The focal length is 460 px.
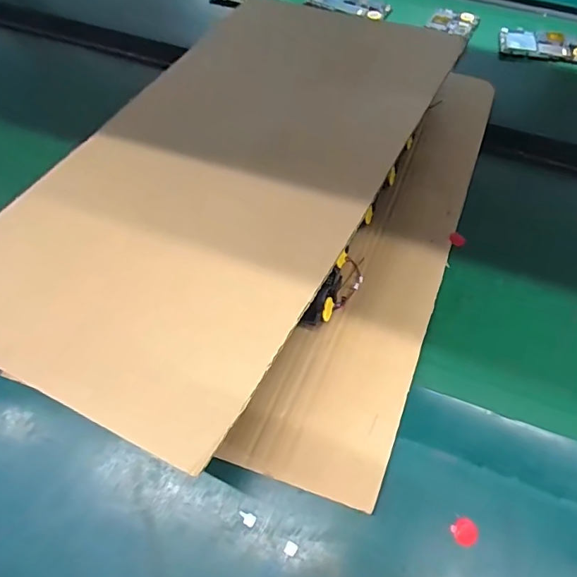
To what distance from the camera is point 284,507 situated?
0.325 m

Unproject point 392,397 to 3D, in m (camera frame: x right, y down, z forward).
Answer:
(0.083, 0.083, 0.347)

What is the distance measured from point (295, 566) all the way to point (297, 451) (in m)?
0.069

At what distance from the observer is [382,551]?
30.7 cm

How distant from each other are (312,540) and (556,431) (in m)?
0.195

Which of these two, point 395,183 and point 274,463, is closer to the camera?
point 274,463

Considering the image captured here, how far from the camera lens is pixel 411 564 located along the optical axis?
301mm

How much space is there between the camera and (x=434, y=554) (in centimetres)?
30.0

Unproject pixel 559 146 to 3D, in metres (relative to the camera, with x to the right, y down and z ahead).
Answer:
(0.321, -0.167, 0.482)

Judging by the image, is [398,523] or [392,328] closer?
[398,523]

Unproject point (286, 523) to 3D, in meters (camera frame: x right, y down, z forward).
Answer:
(0.003, 0.156, 0.322)

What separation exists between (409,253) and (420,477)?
19.6cm

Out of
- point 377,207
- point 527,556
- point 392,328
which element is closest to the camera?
point 527,556

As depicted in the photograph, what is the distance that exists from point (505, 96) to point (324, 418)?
494mm

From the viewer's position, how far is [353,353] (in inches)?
14.59

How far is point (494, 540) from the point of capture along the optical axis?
295mm

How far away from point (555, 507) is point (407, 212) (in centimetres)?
27.7

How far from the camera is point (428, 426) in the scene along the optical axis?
0.333 m

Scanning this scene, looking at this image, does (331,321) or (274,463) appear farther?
(331,321)

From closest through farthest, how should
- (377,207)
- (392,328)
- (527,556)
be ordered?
1. (527,556)
2. (392,328)
3. (377,207)

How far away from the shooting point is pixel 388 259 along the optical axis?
1.371 feet

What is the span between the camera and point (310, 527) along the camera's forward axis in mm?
317

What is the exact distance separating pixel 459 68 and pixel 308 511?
55.4 centimetres
